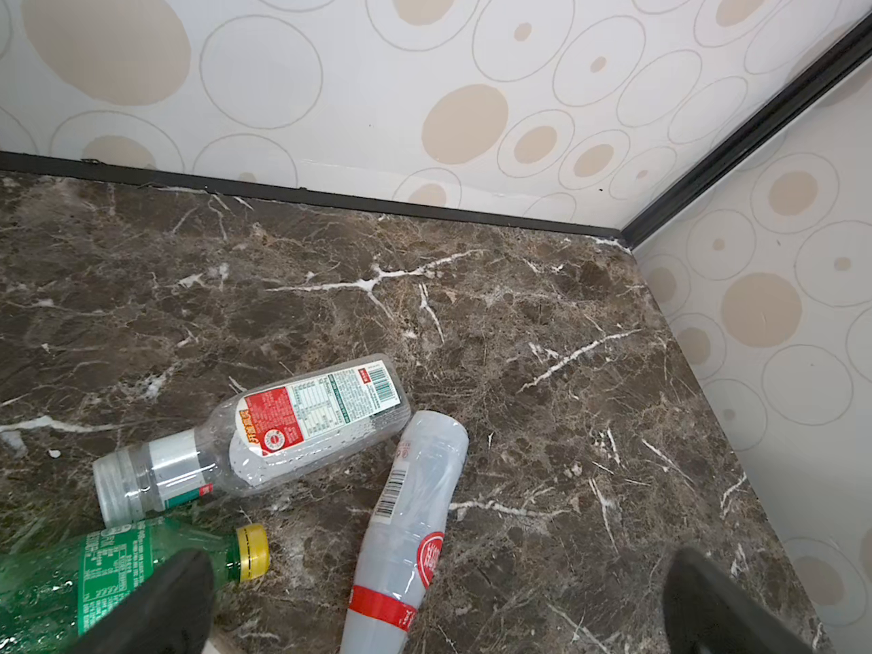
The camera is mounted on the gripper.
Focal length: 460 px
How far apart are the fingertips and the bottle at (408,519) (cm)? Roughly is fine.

25 cm

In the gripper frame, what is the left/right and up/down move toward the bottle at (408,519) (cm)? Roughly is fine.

left: 2 cm, down: 18 cm

